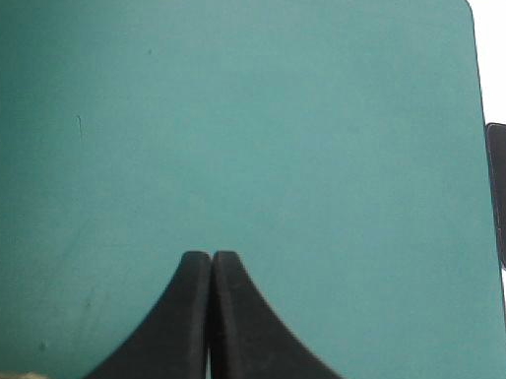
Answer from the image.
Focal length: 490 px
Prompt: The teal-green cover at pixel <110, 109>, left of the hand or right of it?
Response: left

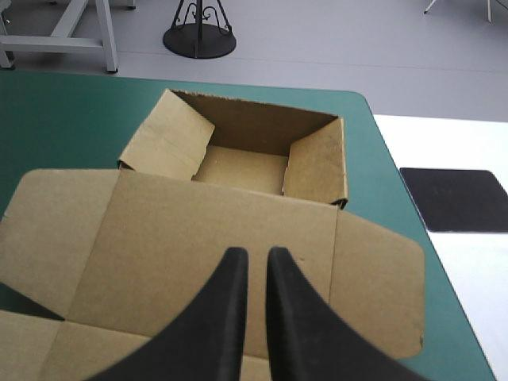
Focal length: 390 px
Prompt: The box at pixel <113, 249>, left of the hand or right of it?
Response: left

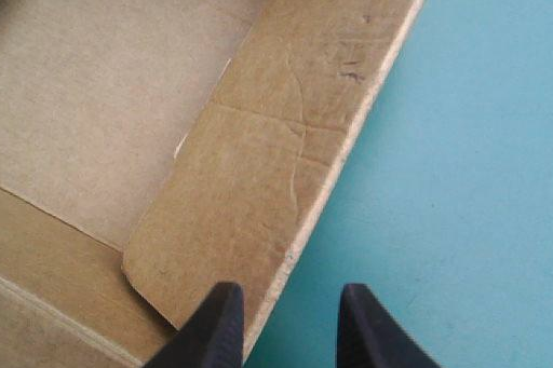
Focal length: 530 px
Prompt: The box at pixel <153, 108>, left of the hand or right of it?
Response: left

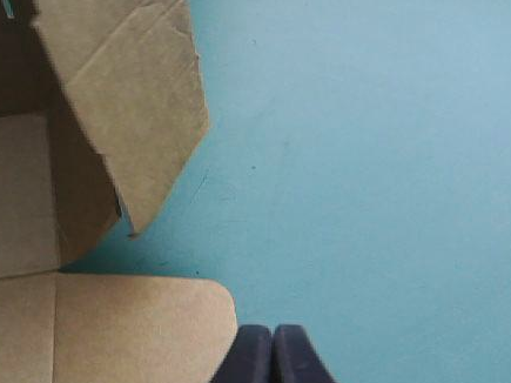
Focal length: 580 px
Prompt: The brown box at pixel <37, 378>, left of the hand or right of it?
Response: left

